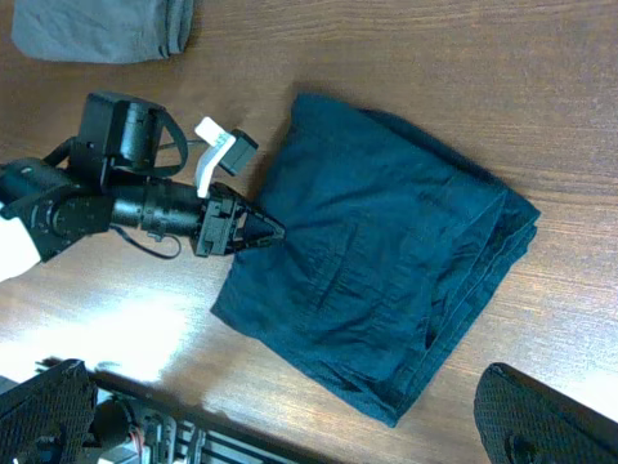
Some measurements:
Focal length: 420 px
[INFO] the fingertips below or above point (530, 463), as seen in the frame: above
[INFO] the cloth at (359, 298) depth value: 450 millimeters
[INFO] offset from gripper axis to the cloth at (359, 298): right: 80 millimeters, down: 182 millimeters
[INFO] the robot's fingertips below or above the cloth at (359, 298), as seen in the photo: below
